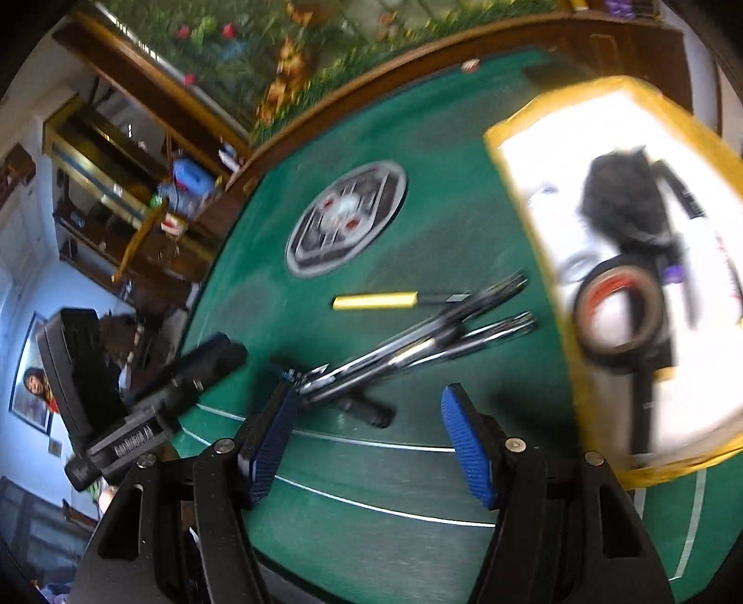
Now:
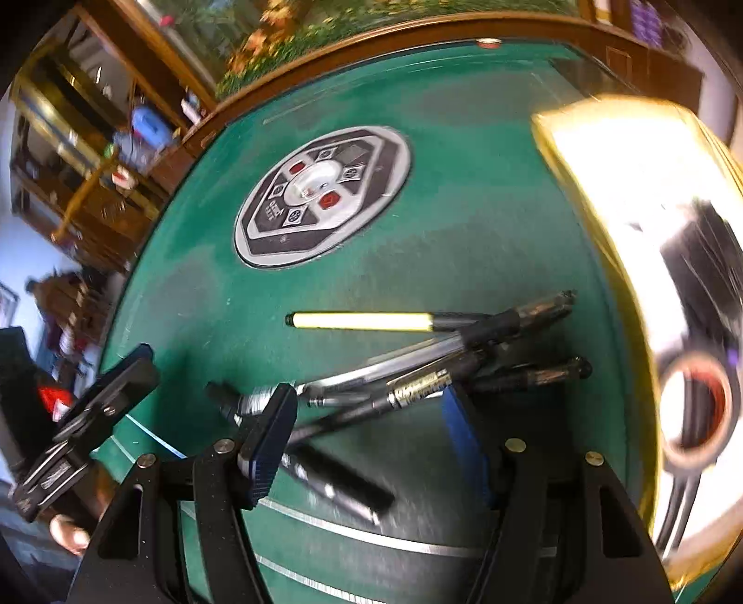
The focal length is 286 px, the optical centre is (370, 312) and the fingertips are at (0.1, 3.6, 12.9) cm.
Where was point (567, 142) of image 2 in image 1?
[508, 149]
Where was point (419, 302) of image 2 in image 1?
[412, 283]
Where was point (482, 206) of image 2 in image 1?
[458, 212]
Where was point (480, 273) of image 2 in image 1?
[454, 259]
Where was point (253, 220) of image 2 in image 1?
[299, 245]
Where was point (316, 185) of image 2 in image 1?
[343, 214]
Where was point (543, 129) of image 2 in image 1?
[490, 144]
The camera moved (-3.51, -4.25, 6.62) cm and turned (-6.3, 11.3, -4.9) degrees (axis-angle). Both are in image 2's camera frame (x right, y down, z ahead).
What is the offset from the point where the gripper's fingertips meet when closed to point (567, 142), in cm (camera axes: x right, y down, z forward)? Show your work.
Match in image 1: (508, 149)
Lens distortion: too large to triangulate
Depth ≈ 12.7 cm
Right of the camera ≈ 12.8 cm
Down from the camera ≈ -11.0 cm
Offset = (right, down, depth) - fingertips = (12.8, -11.0, 12.7) - (0.1, 3.6, 12.9) = (12.7, -14.6, -0.2) cm
Would closing now pinch that exact spot? no
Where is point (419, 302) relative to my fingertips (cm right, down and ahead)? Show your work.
Match in image 1: (412, 283)
Lens distortion: small
Without the rotation = (412, 283) rotated by (6.3, -11.3, 4.9) degrees = (359, 252)
Disparity in x = 359 - 419 = -60 px
Pixels from centre = 359 - 370 = -11 px
Depth = (focal length × move right - pixels from centre × move ahead) / disparity = (286 × (-3.51) - (-11) × 6.62) / (-60) = (-1003.86 - (-72.82)) / (-60) = -931.04 / (-60) = 15.5 cm
Right of the camera = (x - centre x) × depth / focal length = (419 - 370) × 15.5 / 286 = 2.7 cm
Down from the camera = (y - centre y) × depth / focal length = (302 - 312) × 15.5 / 286 = -0.5 cm
Offset = (right, down, depth) - fingertips = (2.7, -0.5, 15.5) - (0.1, 3.6, 12.9) = (2.6, -4.1, 2.6) cm
Would closing now pinch that exact spot? no
